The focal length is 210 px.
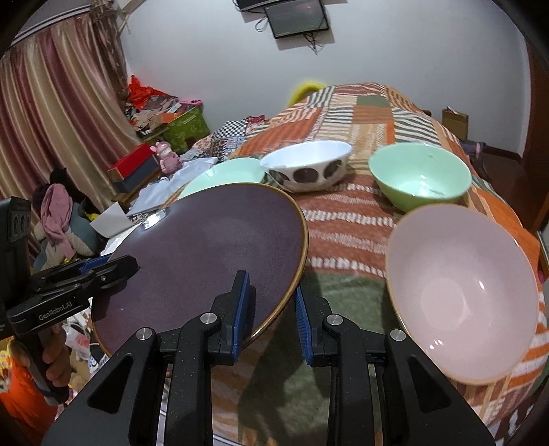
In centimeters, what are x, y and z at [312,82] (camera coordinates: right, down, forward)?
(32.6, -108.3, 128.5)

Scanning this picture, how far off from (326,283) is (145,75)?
2409mm

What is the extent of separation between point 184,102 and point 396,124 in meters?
1.895

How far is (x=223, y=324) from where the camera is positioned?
0.077 m

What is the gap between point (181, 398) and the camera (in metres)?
0.040

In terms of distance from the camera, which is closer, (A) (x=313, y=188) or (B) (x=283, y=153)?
(A) (x=313, y=188)

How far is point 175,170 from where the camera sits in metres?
1.073

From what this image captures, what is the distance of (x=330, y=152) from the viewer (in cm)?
33.4

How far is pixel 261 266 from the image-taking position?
0.436 ft

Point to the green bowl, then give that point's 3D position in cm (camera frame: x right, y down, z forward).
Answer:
(420, 175), at (22.8, -7.9, 25.1)

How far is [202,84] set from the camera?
1493 mm

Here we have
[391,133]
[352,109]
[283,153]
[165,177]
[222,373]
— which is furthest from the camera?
[165,177]

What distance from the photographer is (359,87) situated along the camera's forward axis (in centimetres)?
59.7

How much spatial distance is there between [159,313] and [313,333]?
11.6 cm

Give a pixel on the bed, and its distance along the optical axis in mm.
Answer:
[347, 219], 232 mm

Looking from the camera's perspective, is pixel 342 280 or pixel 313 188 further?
pixel 313 188

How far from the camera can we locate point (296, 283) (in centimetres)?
11.0

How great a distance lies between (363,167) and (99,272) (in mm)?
374

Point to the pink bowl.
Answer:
[460,292]

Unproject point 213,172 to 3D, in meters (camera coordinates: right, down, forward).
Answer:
(-0.120, -0.124, 0.448)
